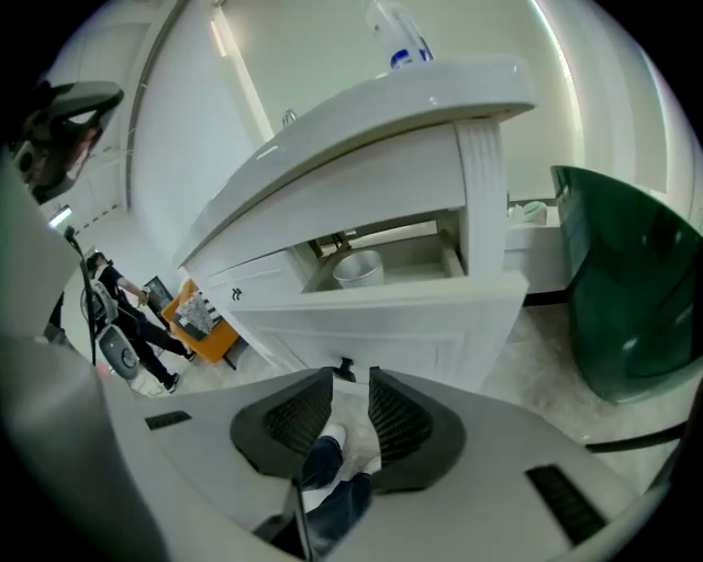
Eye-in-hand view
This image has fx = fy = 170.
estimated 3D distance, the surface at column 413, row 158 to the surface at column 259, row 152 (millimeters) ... 180
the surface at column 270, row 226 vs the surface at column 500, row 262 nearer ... surface at column 500, row 262
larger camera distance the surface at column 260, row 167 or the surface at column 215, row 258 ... surface at column 215, row 258
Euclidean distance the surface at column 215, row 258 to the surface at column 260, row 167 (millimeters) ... 369
